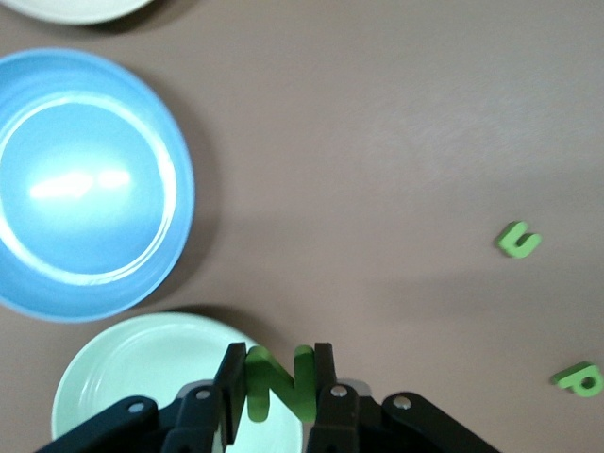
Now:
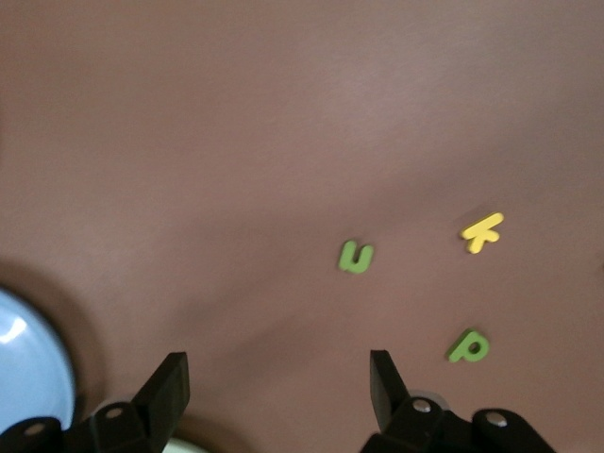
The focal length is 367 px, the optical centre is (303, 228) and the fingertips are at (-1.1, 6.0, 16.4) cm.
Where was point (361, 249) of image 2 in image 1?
[529, 235]
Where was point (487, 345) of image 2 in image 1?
[600, 386]
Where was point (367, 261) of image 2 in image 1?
[530, 249]
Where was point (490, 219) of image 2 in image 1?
out of view
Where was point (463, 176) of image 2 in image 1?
out of view
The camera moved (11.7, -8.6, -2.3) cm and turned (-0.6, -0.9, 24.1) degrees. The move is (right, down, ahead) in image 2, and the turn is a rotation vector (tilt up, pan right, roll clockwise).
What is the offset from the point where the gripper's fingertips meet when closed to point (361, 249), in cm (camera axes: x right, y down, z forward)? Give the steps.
Match in image 1: (529, 235)
Lens distortion: small
With the camera's turn undone = (529, 235) rotated by (0.6, 0.9, -24.1) degrees = (519, 136)
Parallax in x = 519 - 361 = 158 px
Pixels from centre = 519 - 303 = 216 px
Depth = (focal length · move right - pixels from centre · move ahead) / parallax = (367 · 11.7 - 216 · (-2.3)) / 158 = (4293.9 - (-496.8)) / 158 = 4790.7 / 158 = 30.3 cm
Right of the camera = (x - centre x) · depth / focal length = (361 - 303) · 30.3 / 367 = 4.8 cm
Down from the camera = (y - centre y) · depth / focal length = (249 - 228) · 30.3 / 367 = 1.7 cm
Offset = (right, down, depth) - fingertips = (4.8, 1.7, 30.3) - (-1.1, 6.0, 16.4) = (5.9, -4.3, 13.9) cm
Would closing now pinch that exact spot? no
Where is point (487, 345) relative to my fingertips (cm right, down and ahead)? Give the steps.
Match in image 1: (600, 386)
Lens distortion: small
With the camera's turn undone = (600, 386) rotated by (0.6, 0.9, -24.1) degrees = (647, 246)
Parallax in x = 647 - 487 = 160 px
Pixels from centre = 647 - 303 = 344 px
Depth = (focal length · move right - pixels from centre · move ahead) / parallax = (367 · 11.7 - 344 · (-2.3)) / 160 = (4293.9 - (-791.2)) / 160 = 5085.1 / 160 = 31.8 cm
Right of the camera ≈ 16.1 cm
Down from the camera ≈ 10.3 cm
Offset = (right, down, depth) - fingertips = (16.1, 10.3, 31.8) - (-1.1, 6.0, 16.4) = (17.2, 4.3, 15.4) cm
Would closing now pinch that exact spot? no
